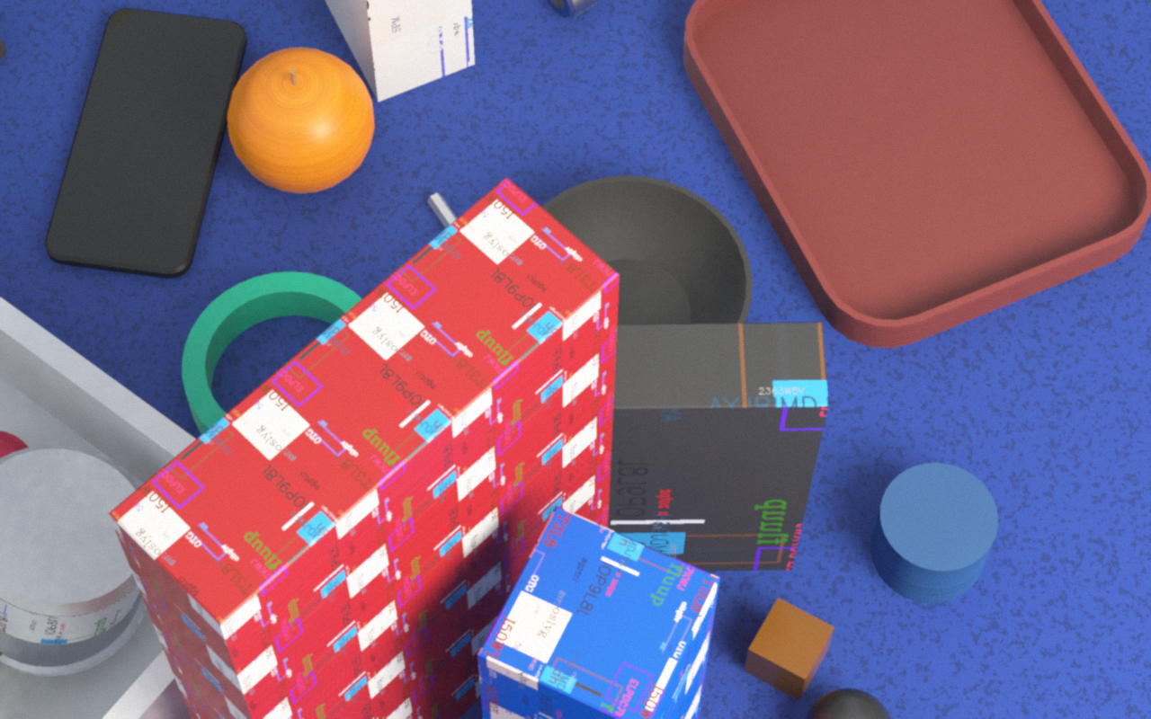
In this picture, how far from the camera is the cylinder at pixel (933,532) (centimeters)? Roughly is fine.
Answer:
110 cm
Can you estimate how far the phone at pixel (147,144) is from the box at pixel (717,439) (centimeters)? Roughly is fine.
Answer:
38 cm
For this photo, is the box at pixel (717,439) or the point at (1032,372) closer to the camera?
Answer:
The box at pixel (717,439)
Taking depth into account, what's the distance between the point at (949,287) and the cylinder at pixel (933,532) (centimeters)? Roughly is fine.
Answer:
15 cm
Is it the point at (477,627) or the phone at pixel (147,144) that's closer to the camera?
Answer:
The point at (477,627)
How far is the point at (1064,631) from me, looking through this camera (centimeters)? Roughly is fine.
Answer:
112 cm
